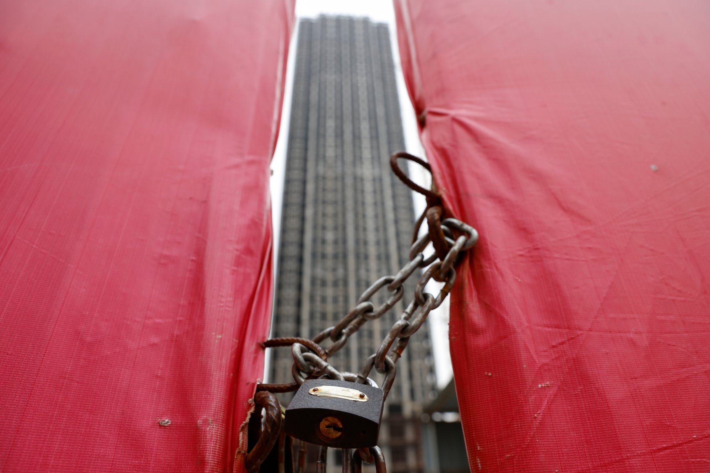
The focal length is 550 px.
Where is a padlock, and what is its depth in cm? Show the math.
Position in the image: (336, 413)
Edges: (286, 412), (381, 415)
Size in pixels = √((381 - 286)² + (415 - 412)²) = 95 px
True size ≈ 5.2 cm
Depth = focal length · true size / size in pixels = 550 · 5.2 / 95 = 30.1 cm
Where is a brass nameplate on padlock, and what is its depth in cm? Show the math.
Position in the image: (339, 393)
Edges: (309, 389), (368, 398)
Size in pixels = √((368 - 309)² + (398 - 389)²) = 60 px
True size ≈ 3.4 cm
Depth = focal length · true size / size in pixels = 550 · 3.4 / 60 = 31.2 cm
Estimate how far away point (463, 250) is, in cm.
38.8
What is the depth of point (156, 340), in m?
0.34
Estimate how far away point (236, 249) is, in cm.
39.7
